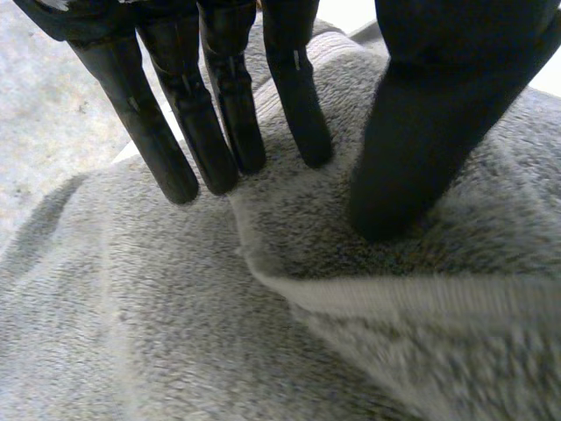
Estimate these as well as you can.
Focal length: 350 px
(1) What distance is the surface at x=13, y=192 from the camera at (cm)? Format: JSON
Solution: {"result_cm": 57.0}
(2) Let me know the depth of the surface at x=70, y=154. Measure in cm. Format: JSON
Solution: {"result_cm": 65.0}
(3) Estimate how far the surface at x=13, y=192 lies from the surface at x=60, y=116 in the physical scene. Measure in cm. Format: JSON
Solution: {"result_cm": 17.0}
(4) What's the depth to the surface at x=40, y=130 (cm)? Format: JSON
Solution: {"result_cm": 61.7}
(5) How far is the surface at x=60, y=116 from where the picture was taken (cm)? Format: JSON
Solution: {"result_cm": 64.6}
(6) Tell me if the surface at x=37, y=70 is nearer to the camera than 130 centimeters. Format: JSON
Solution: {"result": true}
